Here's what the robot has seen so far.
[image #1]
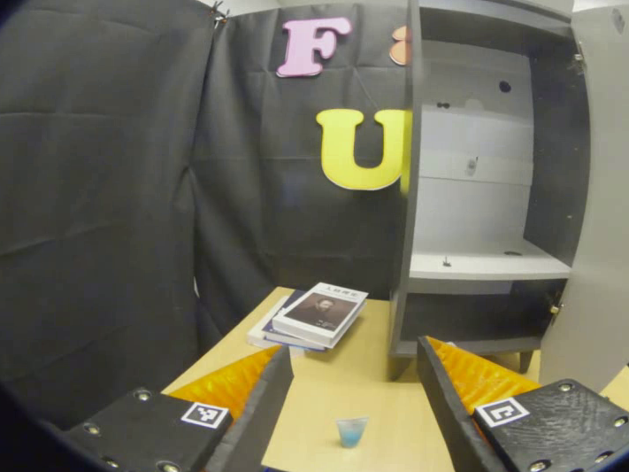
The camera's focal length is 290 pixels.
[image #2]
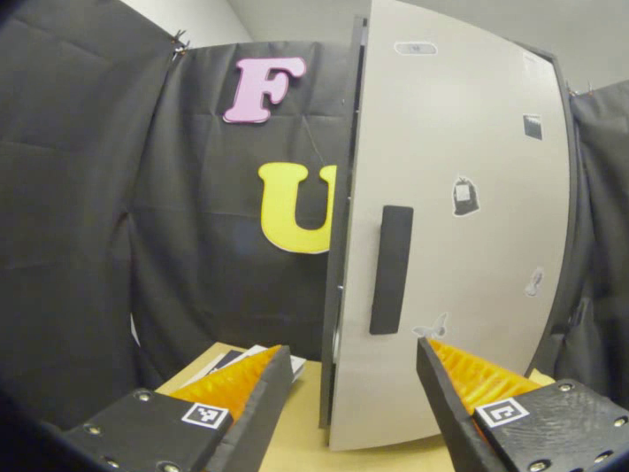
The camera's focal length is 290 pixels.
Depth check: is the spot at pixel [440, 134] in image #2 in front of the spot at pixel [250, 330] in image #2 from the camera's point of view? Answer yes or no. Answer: Yes.
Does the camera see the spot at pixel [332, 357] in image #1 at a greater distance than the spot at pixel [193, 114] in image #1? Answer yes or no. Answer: No.
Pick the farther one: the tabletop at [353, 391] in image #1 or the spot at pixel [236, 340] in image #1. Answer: spot at pixel [236, 340] in image #1
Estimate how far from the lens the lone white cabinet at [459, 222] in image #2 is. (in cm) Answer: 32.4
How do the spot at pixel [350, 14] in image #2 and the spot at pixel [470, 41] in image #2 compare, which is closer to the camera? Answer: spot at pixel [470, 41] in image #2
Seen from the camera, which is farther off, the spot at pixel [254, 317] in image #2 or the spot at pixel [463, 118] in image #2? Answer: spot at pixel [254, 317] in image #2
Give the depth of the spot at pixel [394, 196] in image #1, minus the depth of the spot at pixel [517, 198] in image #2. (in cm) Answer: 61.8
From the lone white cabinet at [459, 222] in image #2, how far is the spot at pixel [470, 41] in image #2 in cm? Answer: 33.3
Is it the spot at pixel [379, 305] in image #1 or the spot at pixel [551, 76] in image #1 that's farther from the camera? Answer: spot at pixel [379, 305] in image #1
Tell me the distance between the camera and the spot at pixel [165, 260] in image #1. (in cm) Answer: 96.7
